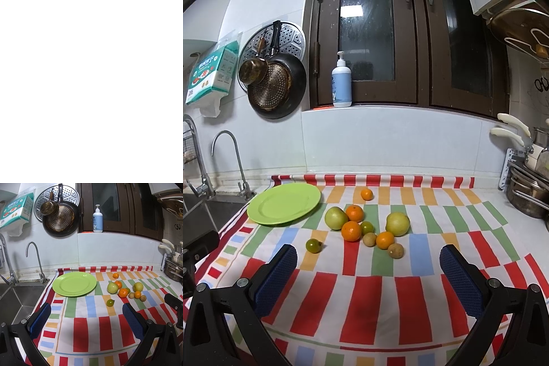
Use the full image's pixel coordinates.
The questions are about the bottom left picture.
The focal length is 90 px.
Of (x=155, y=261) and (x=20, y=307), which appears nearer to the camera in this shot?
(x=20, y=307)

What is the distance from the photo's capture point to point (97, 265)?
0.56 meters

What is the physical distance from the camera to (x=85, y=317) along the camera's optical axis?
0.847ft

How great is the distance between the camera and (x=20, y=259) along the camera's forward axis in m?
0.48

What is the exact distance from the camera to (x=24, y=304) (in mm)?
512

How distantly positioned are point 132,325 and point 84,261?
50.0 cm

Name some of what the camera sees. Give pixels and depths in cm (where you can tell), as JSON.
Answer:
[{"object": "steel sink", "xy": [7, 301]}, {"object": "green plate", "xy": [65, 291], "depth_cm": 36.9}]

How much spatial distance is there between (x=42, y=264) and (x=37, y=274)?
8.9 centimetres

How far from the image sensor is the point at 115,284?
1.175ft

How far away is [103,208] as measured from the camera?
0.46m

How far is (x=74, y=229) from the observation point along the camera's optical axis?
437 millimetres

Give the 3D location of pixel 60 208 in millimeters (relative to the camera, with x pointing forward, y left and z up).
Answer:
(340, 157, 356)

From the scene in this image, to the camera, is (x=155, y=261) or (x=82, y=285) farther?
(x=155, y=261)

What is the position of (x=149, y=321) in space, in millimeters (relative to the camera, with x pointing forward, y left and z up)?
(62, -58, -45)

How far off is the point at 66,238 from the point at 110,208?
37.5 cm

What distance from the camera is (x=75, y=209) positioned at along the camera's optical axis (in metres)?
0.36

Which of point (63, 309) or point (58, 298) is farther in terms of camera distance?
point (58, 298)

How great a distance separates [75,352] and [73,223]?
53.9 cm
